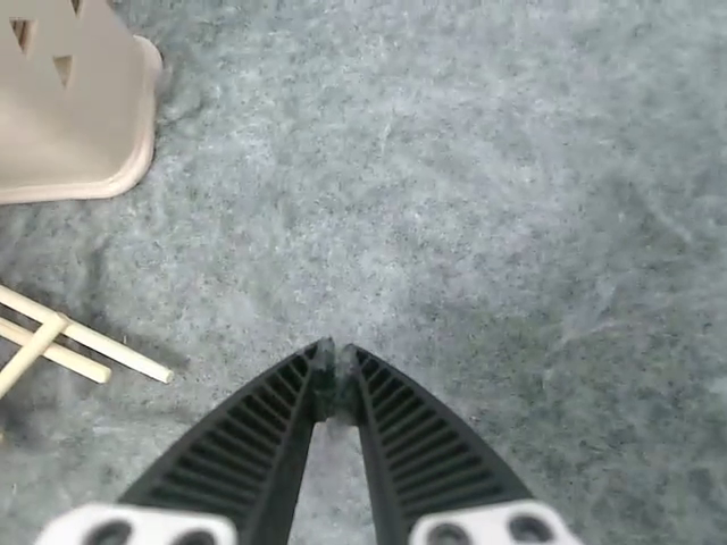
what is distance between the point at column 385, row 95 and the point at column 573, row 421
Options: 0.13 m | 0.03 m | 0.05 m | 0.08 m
0.13 m
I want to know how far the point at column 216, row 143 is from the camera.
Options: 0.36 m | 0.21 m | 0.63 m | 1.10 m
0.21 m
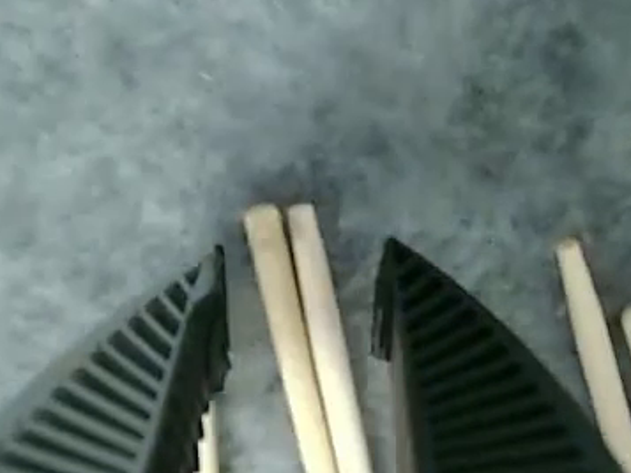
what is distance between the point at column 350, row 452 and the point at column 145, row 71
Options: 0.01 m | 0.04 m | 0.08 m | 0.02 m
0.08 m
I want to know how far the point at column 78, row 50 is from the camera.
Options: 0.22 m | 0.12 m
0.12 m
